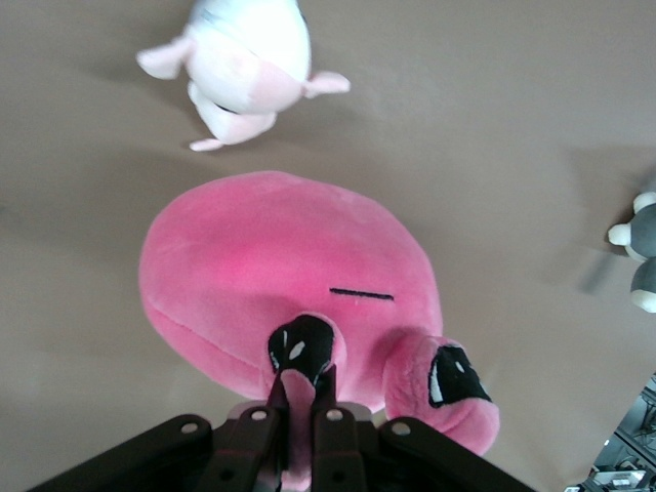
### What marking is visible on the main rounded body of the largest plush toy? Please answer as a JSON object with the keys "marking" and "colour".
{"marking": "short straight line", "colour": "black"}

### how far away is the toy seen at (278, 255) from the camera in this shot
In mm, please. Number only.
181

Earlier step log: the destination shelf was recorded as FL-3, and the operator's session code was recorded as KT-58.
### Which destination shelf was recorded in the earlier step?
The recorded destination shelf was FL-3.

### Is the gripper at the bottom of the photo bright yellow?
No, it is not.

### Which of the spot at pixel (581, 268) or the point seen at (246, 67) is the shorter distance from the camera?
point seen at (246, 67)

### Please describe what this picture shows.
A dark robotic gripper is positioned at a large pink plush toy on a plain surface, with a pale plush toy above it and part of a grey and white plush toy at the right edge.

